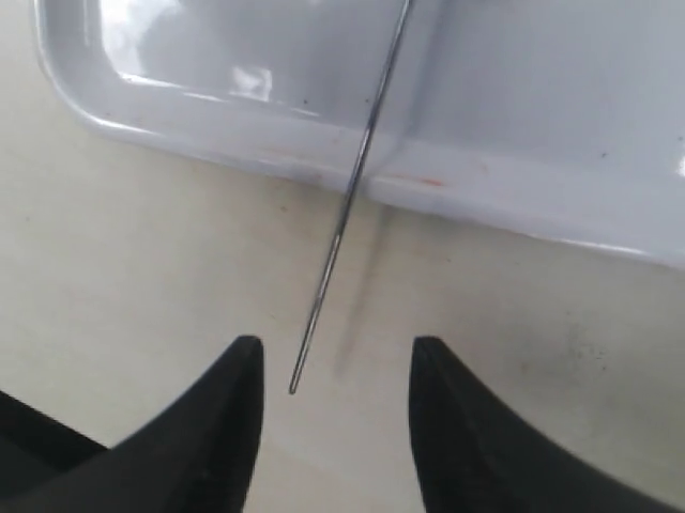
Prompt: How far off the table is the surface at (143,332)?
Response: Its height is 0 millimetres.

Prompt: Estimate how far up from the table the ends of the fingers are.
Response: I'd estimate 48 millimetres.

